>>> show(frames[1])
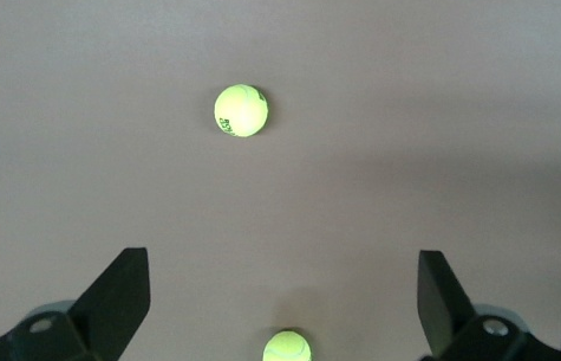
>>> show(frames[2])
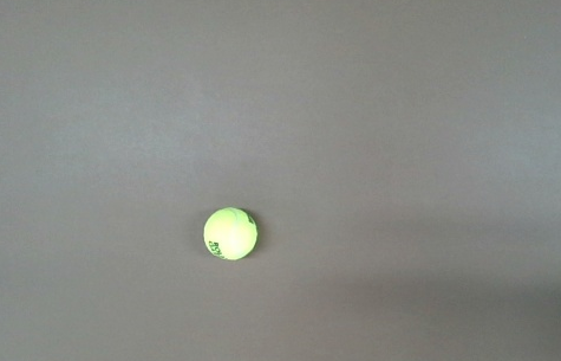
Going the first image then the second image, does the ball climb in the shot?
no
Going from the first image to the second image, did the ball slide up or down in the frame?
down
